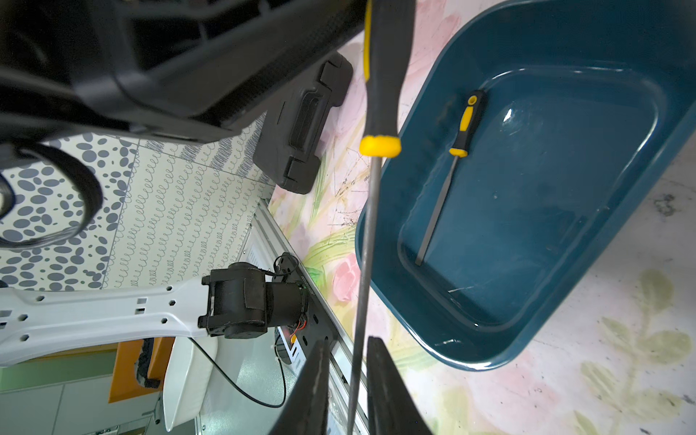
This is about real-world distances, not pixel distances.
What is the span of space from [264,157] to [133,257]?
359 mm

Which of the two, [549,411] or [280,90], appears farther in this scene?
[549,411]

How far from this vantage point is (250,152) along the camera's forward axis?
1.876 ft

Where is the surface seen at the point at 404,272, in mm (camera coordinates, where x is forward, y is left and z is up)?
(275, -68, -62)

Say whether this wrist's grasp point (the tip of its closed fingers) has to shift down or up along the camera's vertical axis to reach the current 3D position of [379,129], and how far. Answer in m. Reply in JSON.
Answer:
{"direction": "up", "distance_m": 0.075}

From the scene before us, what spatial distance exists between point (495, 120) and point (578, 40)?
7.2 centimetres

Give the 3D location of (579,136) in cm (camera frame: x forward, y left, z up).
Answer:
(19.0, -18.4, 5.6)

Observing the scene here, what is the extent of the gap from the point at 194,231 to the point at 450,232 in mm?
574

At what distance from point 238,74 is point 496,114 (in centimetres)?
25.4

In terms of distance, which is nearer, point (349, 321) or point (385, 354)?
point (385, 354)

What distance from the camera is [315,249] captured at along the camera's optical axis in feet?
1.386

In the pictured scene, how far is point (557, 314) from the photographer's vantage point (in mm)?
184

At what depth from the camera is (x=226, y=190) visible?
0.582 m

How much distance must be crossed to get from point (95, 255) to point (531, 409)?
0.719 metres

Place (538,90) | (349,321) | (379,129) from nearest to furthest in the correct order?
(379,129)
(538,90)
(349,321)

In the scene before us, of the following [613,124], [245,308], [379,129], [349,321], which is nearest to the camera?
[379,129]

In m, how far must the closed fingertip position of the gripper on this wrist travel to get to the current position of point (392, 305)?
0.129

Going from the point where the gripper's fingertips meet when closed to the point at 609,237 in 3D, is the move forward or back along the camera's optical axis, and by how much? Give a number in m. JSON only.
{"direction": "forward", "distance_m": 0.031}

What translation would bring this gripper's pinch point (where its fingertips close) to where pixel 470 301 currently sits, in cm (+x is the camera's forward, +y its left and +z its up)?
(13.1, -11.7, -2.6)

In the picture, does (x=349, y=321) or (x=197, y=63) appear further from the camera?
(x=349, y=321)

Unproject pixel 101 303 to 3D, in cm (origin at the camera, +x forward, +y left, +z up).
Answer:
(26.8, 26.7, -9.3)

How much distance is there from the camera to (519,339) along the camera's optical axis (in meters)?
0.145

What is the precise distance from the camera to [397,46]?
0.243ft

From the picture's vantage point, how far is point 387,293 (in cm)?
22.7

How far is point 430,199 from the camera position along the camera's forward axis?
27.3 centimetres

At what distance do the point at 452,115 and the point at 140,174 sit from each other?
559 millimetres

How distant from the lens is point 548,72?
0.211 meters
